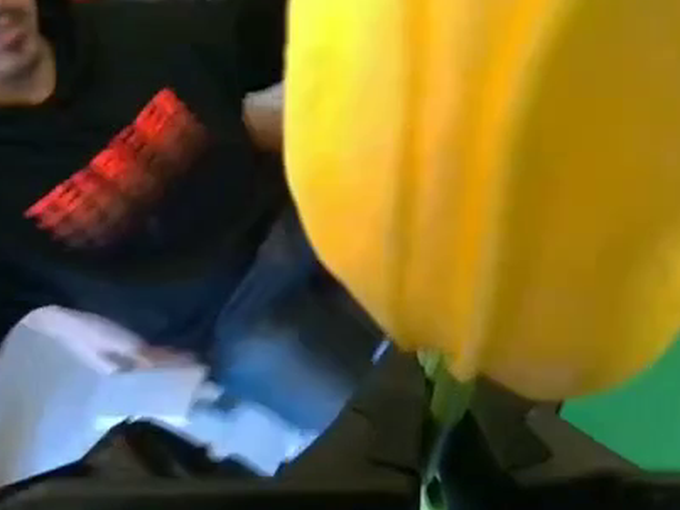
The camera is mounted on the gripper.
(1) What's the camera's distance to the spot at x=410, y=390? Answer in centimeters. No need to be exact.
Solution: 8 cm
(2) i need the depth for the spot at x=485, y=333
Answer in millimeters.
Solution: 75 mm
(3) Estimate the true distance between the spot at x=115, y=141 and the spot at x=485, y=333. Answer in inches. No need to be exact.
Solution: 20 in
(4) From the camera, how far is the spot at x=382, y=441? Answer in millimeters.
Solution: 62 mm
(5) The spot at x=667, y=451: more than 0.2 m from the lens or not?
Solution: yes
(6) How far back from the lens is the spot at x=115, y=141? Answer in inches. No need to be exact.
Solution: 20 in
